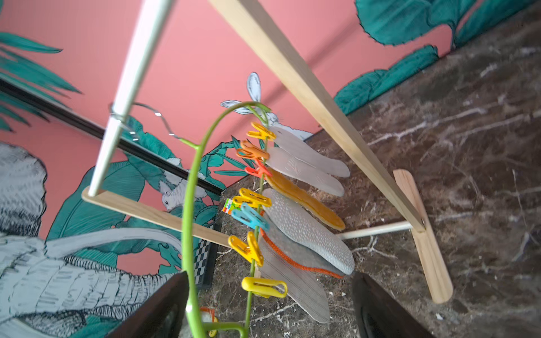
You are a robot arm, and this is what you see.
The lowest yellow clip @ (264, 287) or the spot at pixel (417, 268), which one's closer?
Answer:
Looking at the spot at pixel (417, 268) and the lowest yellow clip @ (264, 287), the camera sits closer to the lowest yellow clip @ (264, 287).
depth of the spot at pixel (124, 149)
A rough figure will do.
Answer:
In this image, the depth of the spot at pixel (124, 149) is roughly 32 inches.
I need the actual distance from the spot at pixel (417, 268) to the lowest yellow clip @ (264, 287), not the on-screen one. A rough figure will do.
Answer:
The vector from the spot at pixel (417, 268) to the lowest yellow clip @ (264, 287) has a length of 11 inches.
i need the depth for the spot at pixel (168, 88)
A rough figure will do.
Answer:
In camera coordinates, the spot at pixel (168, 88) has a depth of 24 inches.
